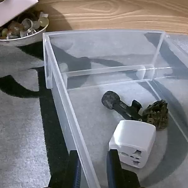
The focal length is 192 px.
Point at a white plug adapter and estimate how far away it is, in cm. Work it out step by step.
Location: (133, 143)
Endpoints: (112, 136), (151, 150)
Apparent span = √((151 − 112)² + (150 − 136)²) = 41 px
Actual span ≈ 3.6 cm
Distance from the camera = focal length × actual span / apparent span = 192 × 3.6 / 41 = 16.9 cm
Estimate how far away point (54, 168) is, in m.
0.17
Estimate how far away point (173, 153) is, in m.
0.20
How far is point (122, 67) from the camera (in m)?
0.26
